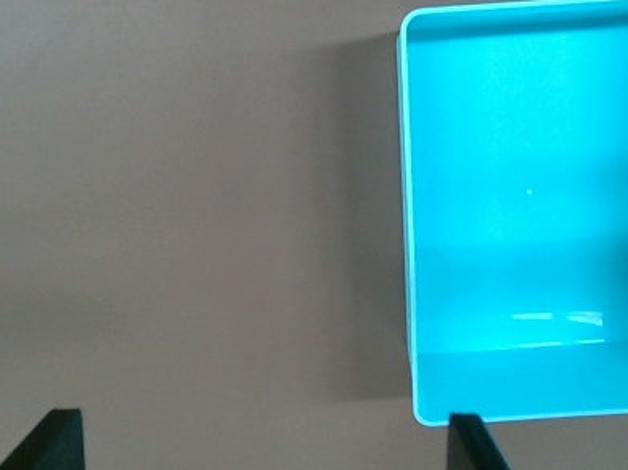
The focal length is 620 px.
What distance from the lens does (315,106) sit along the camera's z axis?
52.4 centimetres

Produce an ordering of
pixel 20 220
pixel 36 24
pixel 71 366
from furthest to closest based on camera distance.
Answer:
1. pixel 71 366
2. pixel 20 220
3. pixel 36 24

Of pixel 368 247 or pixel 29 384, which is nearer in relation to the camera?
pixel 368 247

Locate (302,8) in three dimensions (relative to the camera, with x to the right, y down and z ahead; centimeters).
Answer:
(-0.9, -18.7, 50.3)

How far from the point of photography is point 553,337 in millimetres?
580

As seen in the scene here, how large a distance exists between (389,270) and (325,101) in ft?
0.527

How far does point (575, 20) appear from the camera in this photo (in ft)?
1.636

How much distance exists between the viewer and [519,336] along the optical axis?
0.580m

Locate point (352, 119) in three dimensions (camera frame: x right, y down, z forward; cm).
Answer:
(3.3, -9.9, 52.7)

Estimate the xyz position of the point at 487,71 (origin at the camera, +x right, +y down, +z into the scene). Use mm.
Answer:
(146, -138, 515)

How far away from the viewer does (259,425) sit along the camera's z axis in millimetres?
605

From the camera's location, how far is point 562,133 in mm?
529

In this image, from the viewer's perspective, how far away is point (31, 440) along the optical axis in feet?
0.439

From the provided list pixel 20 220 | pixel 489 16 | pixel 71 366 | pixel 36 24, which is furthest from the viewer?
pixel 71 366

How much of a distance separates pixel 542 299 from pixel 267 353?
25.7 centimetres

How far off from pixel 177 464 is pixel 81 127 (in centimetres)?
33.5

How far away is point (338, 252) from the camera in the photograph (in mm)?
559

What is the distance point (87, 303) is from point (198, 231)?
0.414 feet

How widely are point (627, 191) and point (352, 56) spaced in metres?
0.268

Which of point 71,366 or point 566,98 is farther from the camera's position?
point 71,366

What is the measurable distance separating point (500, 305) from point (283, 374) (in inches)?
8.28

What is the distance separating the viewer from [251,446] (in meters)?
0.611

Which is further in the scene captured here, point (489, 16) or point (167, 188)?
point (167, 188)
